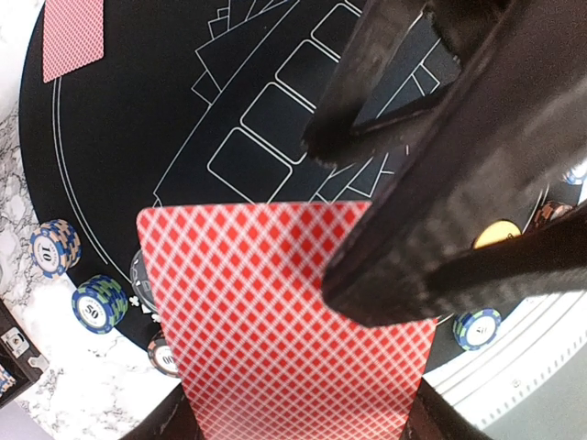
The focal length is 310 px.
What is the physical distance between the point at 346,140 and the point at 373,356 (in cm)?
6.3

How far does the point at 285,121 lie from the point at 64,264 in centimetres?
18.6

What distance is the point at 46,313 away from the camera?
21.9 centimetres

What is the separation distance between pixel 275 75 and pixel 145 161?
0.333ft

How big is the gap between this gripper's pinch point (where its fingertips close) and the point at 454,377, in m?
0.222

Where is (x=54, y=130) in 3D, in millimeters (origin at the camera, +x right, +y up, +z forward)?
(-186, 73, 177)

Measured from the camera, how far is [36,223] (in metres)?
0.197

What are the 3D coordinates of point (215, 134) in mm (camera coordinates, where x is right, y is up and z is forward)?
(-52, 57, 183)

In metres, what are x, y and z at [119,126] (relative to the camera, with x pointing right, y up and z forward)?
(-0.122, 0.068, 0.179)

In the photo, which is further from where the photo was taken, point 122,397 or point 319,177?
point 122,397

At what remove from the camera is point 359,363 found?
6.7cm

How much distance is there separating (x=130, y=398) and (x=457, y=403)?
326 millimetres

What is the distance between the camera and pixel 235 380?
0.225ft

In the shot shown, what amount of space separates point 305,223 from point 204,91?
15.9cm

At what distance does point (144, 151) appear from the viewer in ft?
0.605

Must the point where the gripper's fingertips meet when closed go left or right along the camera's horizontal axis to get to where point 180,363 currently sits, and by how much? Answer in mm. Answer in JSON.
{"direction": "left", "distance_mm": 30}

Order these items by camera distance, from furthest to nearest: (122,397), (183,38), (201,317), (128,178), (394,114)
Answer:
(122,397) > (128,178) > (183,38) > (394,114) > (201,317)

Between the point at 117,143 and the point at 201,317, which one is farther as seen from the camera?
the point at 117,143

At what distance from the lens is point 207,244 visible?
5.6 centimetres

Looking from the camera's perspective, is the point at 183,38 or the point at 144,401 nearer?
the point at 183,38

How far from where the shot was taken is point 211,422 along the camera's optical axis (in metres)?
0.070

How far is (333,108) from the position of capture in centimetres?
8.6

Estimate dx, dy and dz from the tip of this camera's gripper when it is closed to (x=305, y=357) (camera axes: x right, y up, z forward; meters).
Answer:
(0.001, 0.023, -0.027)

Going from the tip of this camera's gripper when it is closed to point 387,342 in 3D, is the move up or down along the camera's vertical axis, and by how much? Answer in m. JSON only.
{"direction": "up", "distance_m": 0.027}

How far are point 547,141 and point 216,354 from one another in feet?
0.235

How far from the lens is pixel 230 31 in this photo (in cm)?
16.6

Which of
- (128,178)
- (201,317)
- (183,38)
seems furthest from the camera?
(128,178)
